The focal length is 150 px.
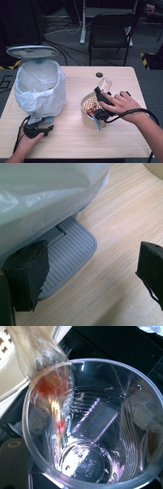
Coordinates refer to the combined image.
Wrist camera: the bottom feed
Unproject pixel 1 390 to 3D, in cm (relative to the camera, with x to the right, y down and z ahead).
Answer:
(-7.8, -1.6, 13.9)

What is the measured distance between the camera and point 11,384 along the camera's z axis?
0.147 m

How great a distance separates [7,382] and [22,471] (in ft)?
0.378

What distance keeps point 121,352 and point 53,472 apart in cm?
172.7

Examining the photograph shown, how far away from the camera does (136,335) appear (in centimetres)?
151.6

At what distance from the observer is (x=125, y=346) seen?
61.94 inches

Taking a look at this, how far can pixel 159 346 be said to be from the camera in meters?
1.652

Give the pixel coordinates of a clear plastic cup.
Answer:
[96, 428]

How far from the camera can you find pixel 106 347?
5.294 feet

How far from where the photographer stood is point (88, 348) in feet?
5.661

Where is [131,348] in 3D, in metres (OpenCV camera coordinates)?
(0.528, -0.631, 1.576)

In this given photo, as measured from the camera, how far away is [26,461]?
0.196 ft

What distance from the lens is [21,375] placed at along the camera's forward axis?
0.503ft

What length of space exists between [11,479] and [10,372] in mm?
123
